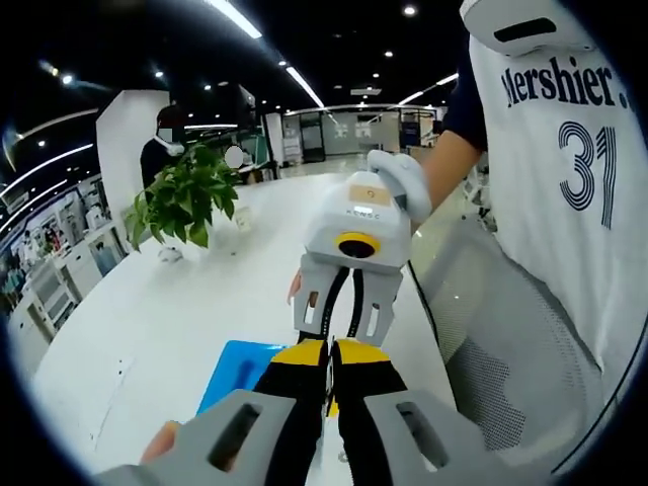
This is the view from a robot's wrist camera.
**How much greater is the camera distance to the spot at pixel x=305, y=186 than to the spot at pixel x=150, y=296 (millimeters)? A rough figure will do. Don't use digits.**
eight hundred eighty millimetres

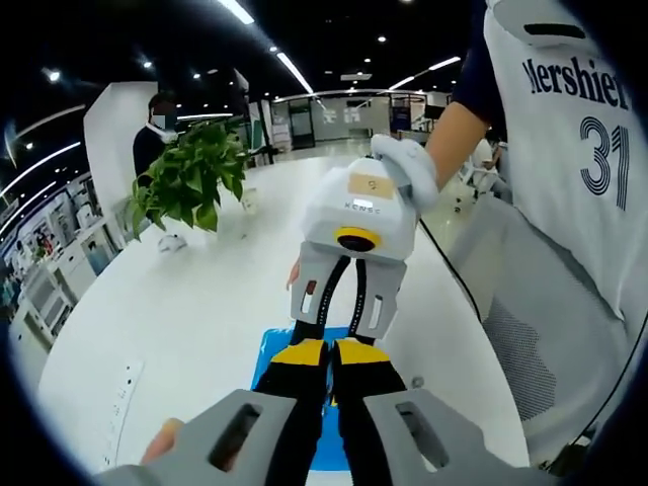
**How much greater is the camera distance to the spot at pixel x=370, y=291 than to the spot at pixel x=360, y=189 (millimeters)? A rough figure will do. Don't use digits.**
thirty-nine millimetres

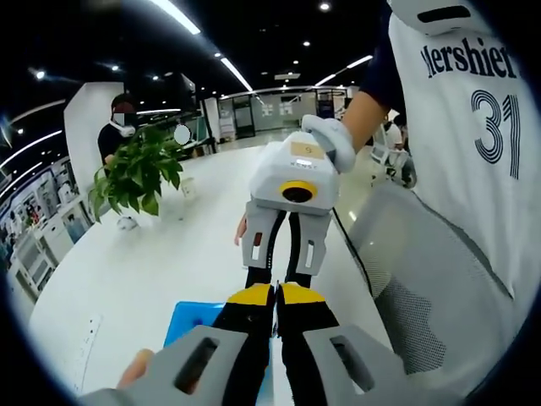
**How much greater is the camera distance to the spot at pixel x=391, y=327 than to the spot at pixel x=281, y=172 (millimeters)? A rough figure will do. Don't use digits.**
eighty-six millimetres

